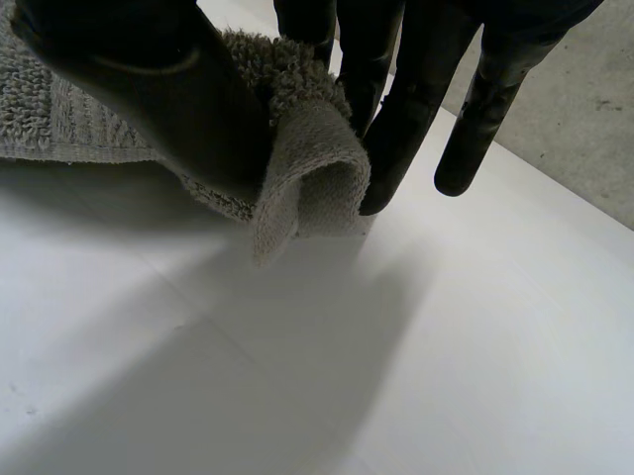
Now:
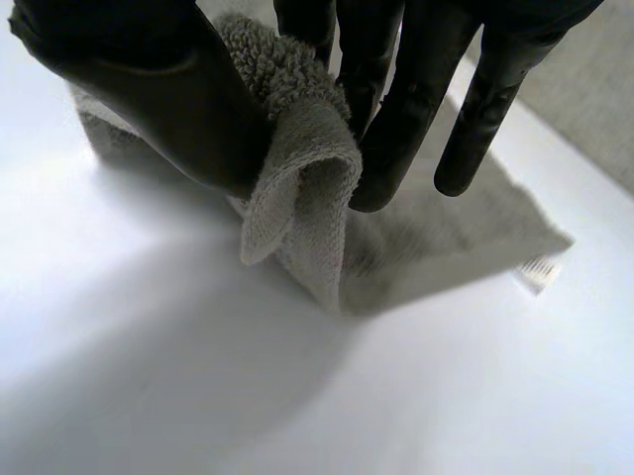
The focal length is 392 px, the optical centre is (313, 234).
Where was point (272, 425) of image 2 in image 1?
[114, 426]
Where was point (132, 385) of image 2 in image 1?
out of view
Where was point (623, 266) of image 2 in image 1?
[552, 234]
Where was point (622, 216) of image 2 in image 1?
[545, 193]
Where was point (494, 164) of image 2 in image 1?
hidden
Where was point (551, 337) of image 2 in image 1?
[484, 302]
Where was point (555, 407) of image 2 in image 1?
[495, 371]
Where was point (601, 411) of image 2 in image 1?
[546, 370]
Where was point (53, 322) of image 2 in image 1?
out of view
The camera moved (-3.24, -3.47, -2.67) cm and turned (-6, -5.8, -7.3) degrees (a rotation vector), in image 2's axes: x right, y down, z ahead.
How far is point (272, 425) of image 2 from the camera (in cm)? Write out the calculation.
Same point in image 1: (114, 426)
Lens distortion: small
With the camera's turn undone = (114, 426) rotated by (6, 5.8, 7.3) degrees = (150, 348)
Disparity in x = 150 - 272 = -122 px
Pixels from centre = 150 - 313 = -163 px
Depth = (focal length × move right - pixels from centre × move ahead) / disparity = (392 × (-3.24) - (-163) × (-2.67)) / (-122) = (-1270.08 - 435.21) / (-122) = -1705.29 / (-122) = 14.0 cm
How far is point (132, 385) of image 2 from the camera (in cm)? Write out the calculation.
Same point in image 1: out of view, so can't triangulate
Depth by eye ≈ 12.7 cm
